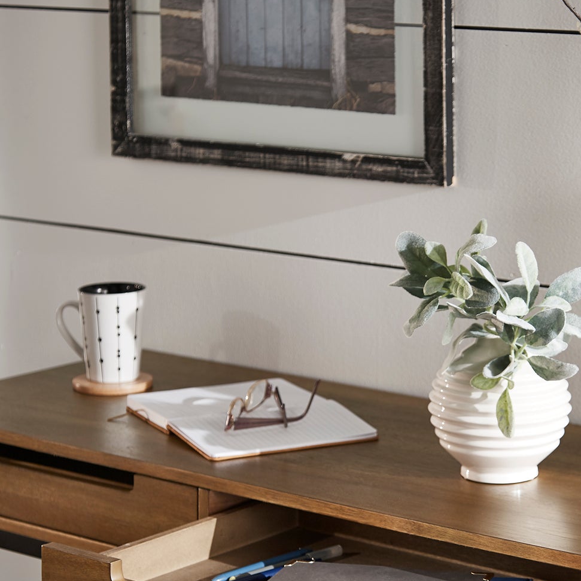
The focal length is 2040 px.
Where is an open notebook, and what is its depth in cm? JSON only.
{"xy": [237, 444], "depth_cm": 202.8}
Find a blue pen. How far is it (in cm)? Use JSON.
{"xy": [273, 569], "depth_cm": 186.7}
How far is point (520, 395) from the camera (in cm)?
186.4
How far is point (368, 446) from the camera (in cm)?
205.8
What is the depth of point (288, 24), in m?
2.289
